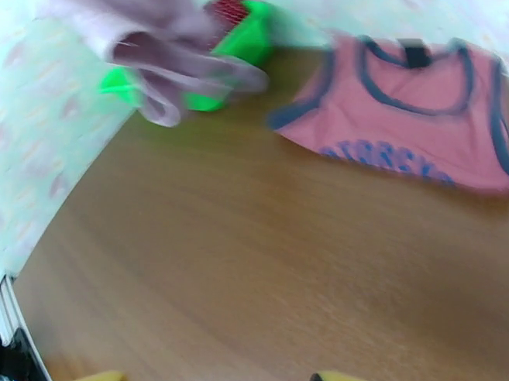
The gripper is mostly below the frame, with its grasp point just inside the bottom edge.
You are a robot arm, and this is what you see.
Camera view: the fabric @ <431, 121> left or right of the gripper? right
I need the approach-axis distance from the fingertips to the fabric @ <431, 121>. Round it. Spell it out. twenty-six centimetres
